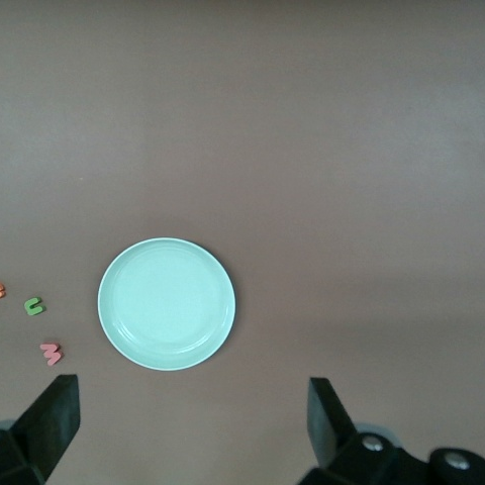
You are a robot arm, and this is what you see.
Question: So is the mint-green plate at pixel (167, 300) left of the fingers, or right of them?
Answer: left

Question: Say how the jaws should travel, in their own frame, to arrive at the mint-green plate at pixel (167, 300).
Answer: left 2.7 in, down 2.9 in and forward 16.4 in

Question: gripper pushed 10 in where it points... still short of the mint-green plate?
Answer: yes

